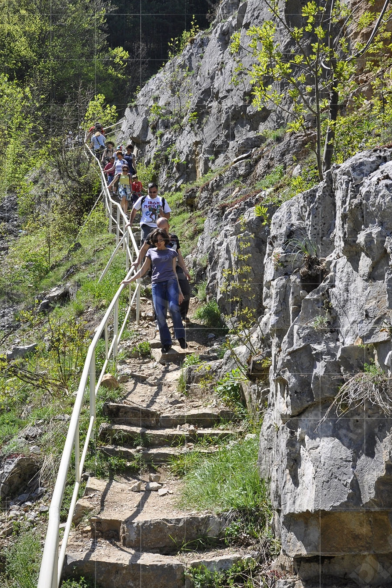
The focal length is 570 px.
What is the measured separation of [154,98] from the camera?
19649 mm

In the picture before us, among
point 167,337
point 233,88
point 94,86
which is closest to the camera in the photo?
point 167,337

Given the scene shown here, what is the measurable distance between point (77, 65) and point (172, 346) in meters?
22.4

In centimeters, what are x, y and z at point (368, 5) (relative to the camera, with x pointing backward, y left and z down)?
(-773, -237, -396)

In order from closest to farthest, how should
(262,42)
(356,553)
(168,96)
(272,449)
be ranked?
(356,553) → (272,449) → (262,42) → (168,96)

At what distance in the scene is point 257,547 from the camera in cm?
484

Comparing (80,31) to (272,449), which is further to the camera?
(80,31)

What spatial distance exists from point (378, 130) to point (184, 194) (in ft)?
26.8

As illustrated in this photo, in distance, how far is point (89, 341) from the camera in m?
8.49

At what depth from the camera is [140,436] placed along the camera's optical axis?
6.09 metres

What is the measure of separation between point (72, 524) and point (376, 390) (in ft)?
9.16

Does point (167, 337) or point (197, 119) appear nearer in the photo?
point (167, 337)

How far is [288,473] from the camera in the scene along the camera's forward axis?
4.58 metres

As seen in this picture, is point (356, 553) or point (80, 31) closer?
point (356, 553)

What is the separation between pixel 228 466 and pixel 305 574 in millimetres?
1425

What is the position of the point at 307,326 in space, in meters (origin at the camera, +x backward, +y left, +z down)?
(-4.76, -0.93, 0.27)

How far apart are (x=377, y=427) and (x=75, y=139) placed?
1807 centimetres

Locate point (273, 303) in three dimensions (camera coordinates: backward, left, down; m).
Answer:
(-5.52, -0.76, 0.09)

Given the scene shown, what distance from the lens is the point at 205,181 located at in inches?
540

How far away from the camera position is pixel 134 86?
96.6ft

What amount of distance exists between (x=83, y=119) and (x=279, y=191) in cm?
1447

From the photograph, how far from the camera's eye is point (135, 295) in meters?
9.43

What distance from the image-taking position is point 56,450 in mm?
6205
